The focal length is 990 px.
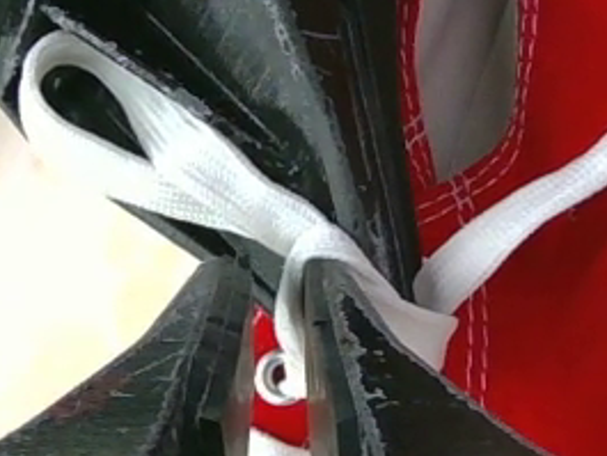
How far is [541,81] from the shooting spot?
166 mm

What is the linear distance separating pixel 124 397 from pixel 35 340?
252mm

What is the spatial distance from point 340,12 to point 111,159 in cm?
4.1

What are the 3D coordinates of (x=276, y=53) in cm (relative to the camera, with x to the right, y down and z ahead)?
(-0.4, -2.5, 14.1)

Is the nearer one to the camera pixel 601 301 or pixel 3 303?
pixel 601 301

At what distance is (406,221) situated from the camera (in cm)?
15.0

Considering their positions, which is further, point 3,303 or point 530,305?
point 3,303

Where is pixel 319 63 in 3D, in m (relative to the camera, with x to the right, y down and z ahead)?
(0.002, -0.023, 0.139)

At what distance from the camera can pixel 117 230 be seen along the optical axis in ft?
1.028

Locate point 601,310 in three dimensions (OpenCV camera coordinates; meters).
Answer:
(0.048, 0.013, 0.162)

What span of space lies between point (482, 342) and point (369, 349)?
7.4 cm

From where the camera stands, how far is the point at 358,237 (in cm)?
14.3

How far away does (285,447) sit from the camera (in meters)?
0.177

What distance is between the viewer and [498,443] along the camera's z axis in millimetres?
83

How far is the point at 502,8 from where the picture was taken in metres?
0.177

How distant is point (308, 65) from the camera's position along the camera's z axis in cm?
13.9

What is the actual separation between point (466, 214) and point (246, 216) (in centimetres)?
4.5

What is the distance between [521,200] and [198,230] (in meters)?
0.050

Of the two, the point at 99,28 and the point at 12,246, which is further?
the point at 12,246

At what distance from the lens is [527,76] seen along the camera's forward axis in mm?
168

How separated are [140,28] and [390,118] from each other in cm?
4.1
